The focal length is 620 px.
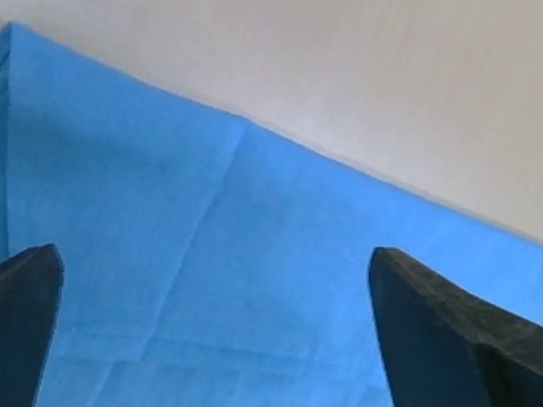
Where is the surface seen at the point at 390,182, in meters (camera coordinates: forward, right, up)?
(0.252, 0.047, 0.008)

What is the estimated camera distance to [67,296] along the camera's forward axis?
0.666ft

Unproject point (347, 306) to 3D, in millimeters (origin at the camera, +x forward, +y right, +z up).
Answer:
(249, 30, -41)

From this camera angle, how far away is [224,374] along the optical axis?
0.234 meters

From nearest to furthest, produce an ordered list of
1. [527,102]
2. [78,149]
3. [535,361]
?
[535,361] → [78,149] → [527,102]

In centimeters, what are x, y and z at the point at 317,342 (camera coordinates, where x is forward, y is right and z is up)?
(24.7, 1.8, -5.5)

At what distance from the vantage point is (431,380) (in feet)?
0.355

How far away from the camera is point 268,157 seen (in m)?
0.223

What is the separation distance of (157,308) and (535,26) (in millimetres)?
196

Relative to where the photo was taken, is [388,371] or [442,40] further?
[442,40]

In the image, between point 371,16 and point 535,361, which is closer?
point 535,361

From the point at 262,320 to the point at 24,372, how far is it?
120 millimetres

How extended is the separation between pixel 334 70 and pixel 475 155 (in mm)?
78

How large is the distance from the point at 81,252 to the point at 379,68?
13.0 cm

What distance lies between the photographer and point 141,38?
20.1 cm

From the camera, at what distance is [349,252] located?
9.61 inches

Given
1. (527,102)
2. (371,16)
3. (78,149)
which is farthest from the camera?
(527,102)

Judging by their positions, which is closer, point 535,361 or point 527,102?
point 535,361

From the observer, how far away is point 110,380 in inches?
8.49

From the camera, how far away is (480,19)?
25.5 centimetres

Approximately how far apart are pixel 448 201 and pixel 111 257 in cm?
14.3

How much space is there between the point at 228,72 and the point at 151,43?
1.14 inches

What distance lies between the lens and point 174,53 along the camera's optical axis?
0.207 m
